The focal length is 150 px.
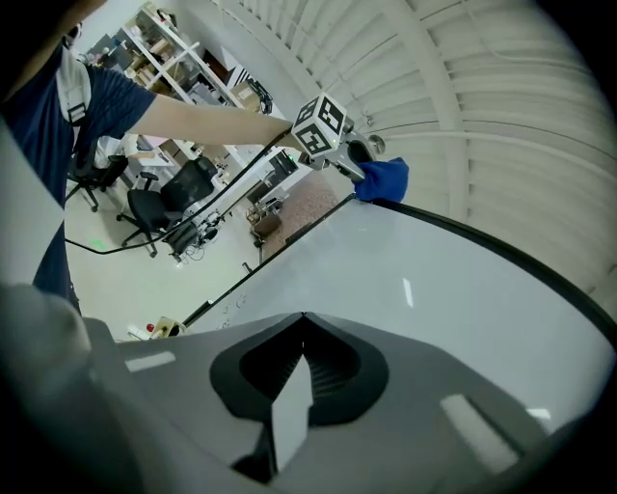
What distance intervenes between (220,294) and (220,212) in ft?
5.606

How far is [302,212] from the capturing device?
4.319m

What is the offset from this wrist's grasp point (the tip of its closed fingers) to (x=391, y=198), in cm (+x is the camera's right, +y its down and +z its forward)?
(19.3, -15.5, 16.9)

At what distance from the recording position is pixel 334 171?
2.548 metres

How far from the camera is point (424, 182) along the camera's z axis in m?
1.369

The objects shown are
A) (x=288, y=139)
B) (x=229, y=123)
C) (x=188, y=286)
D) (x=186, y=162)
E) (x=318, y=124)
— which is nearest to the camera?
(x=318, y=124)

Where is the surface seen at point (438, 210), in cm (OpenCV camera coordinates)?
(164.8, -43.6, 140.5)

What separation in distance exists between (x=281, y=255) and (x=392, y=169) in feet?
1.053

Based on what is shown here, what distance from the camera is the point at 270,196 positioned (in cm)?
558.3

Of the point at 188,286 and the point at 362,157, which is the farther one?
the point at 188,286

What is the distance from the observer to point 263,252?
408.6 cm

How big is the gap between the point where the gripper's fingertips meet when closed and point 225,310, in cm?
34.4

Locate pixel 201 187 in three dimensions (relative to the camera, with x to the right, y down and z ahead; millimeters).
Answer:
(-1146, -654, 1376)

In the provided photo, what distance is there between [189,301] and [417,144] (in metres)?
3.051

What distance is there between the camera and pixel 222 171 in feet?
5.541

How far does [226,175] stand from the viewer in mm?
1808

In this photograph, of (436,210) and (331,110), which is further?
(436,210)

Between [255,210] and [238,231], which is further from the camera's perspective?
[255,210]

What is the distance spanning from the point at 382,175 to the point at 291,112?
8.616ft

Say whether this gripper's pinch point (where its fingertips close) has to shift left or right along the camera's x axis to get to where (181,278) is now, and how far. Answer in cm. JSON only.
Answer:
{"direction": "left", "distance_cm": 151.2}

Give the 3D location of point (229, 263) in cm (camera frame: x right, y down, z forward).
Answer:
(-142.2, 33.9, 263.5)

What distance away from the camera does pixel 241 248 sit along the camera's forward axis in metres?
3.457

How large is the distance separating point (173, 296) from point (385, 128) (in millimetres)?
3087

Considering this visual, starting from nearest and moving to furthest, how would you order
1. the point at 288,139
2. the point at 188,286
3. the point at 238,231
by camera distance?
1. the point at 288,139
2. the point at 188,286
3. the point at 238,231

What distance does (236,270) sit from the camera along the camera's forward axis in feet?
8.816

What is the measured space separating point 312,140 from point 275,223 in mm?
4463

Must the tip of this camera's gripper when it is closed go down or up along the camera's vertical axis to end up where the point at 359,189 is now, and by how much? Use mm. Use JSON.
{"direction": "up", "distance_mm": 179}
